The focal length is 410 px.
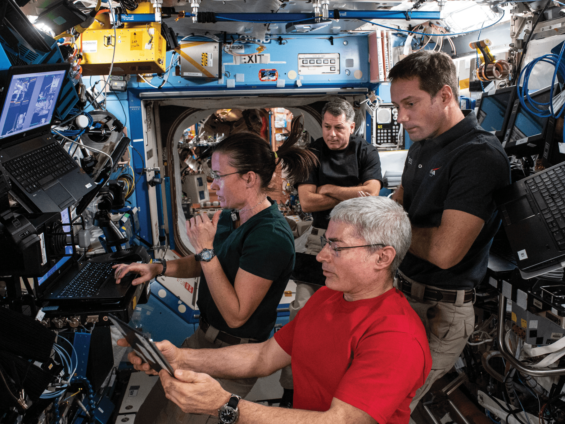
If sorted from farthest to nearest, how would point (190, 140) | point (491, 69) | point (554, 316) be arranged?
point (190, 140) > point (491, 69) > point (554, 316)

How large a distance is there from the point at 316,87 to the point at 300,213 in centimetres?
278

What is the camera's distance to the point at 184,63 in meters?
3.70

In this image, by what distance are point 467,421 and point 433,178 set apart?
6.00 feet

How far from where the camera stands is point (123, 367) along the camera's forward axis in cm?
343

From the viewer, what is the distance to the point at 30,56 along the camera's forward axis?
2.06 meters

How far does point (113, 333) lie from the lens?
314 centimetres

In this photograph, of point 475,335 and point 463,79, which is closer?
point 475,335

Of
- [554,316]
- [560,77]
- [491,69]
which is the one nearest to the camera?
[554,316]

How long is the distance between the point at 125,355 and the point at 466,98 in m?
3.60

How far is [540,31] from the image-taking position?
2.67 meters

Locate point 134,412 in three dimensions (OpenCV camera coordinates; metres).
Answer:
(-1.05, 1.42, 2.91)

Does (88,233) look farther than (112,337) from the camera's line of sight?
No

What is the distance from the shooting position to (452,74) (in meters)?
1.71

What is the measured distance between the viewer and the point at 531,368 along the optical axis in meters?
1.74

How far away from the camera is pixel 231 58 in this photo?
3.83 metres

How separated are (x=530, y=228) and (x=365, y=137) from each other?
8.82 feet

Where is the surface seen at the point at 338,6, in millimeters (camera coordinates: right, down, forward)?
(441, -1597, 3153)

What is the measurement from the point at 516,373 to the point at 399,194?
1442 mm

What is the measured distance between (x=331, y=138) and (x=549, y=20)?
5.28ft

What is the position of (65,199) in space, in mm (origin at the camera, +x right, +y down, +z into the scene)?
(-1101, -63, 2107)

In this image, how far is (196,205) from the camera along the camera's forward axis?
6.77m

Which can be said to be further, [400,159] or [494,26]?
[400,159]
